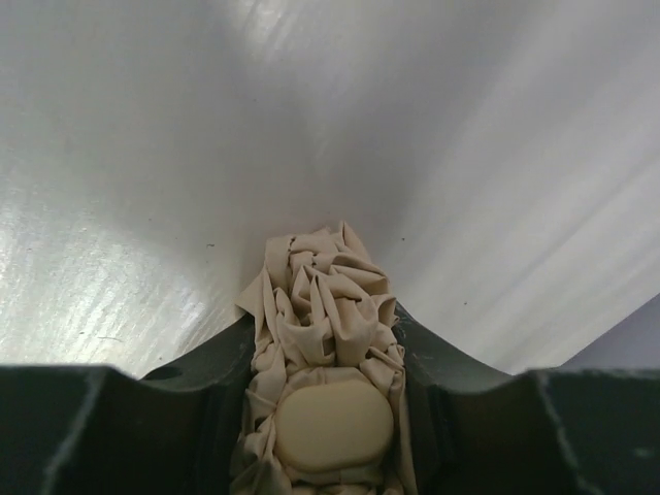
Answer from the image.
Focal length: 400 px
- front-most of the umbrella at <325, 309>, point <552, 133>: umbrella at <325, 309>
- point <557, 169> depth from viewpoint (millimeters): 177
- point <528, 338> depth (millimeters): 380
